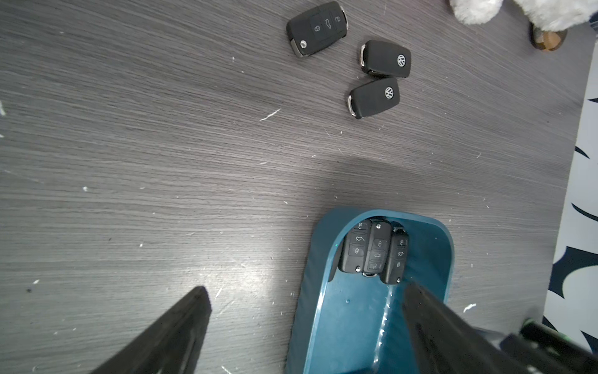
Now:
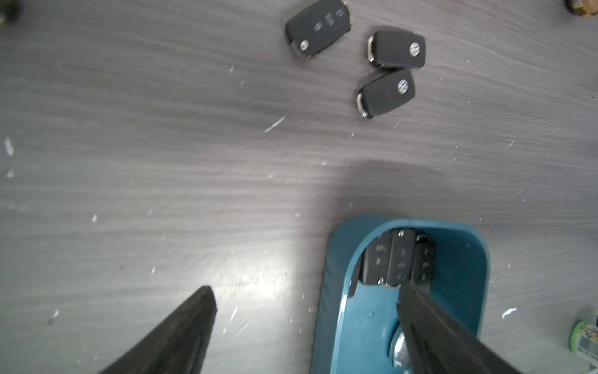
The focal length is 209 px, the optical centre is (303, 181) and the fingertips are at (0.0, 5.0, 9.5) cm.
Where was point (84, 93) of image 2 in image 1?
[86, 62]
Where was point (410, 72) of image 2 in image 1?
[396, 81]
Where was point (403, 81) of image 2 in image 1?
[389, 88]
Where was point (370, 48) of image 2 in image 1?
[362, 54]
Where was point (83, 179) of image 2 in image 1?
[76, 147]
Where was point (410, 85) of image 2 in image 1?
[395, 93]
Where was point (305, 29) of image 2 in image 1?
[305, 30]
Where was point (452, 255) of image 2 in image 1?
[423, 249]
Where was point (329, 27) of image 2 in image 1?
[327, 30]
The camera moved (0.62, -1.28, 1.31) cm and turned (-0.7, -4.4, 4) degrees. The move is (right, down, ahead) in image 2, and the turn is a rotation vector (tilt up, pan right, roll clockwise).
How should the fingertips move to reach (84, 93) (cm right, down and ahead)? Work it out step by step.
Match in image 1: (86, 62)
Lens distortion: small
Without the rotation = (86, 62) rotated by (0.7, 4.4, -4) degrees = (109, 81)
Parallax in x = 109 - 84 = 25 px
Pixels from centre = 109 - 303 = -194 px
Depth = (focal length × move right - pixels from centre × move ahead) / parallax = (209 × 0.62 - (-194) × 1.31) / 25 = (129.58 - (-254.14)) / 25 = 383.72 / 25 = 15.3 cm
Right of the camera ≈ -16.0 cm
Down from the camera ≈ -6.1 cm
From the fingertips = (right, down, depth) - fingertips = (-16.0, -6.1, 15.3) - (0.0, 5.0, 9.5) = (-16.0, -11.1, 5.8) cm
Between the fingers? no
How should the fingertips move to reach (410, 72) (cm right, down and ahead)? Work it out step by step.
Match in image 1: (396, 81)
Lens distortion: small
Without the rotation = (396, 81) rotated by (0.7, 4.4, -4) degrees = (409, 67)
Parallax in y = 67 - 72 = -5 px, too small to triangulate
Depth by eye ≈ 22.0 cm
Right of the camera ≈ 11.3 cm
Down from the camera ≈ -10.7 cm
From the fingertips = (right, down, depth) - fingertips = (11.3, -10.7, 22.0) - (0.0, 5.0, 9.5) = (11.3, -15.7, 12.5) cm
Between the fingers? no
